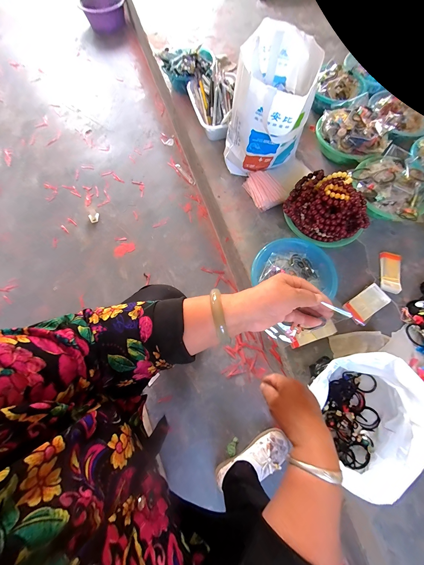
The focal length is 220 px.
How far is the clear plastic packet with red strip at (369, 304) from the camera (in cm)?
63.8
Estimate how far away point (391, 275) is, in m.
0.666
